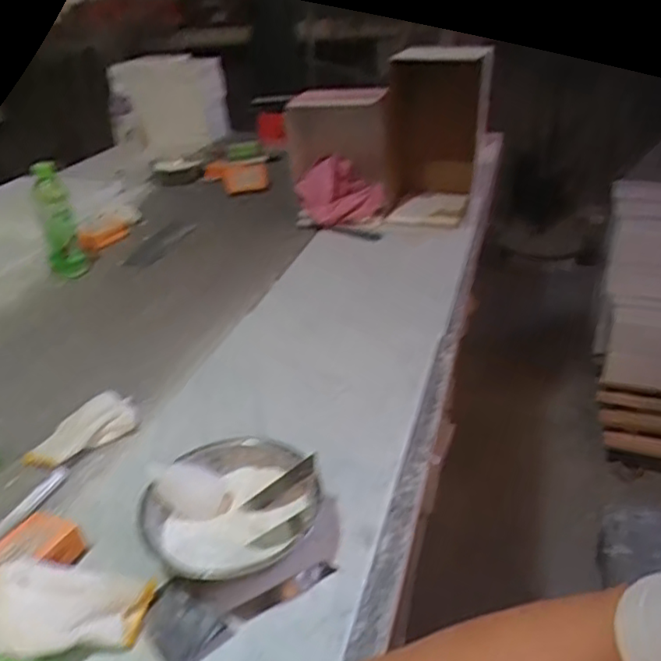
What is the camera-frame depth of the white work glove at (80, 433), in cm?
72.5
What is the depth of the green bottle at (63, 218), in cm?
110.8
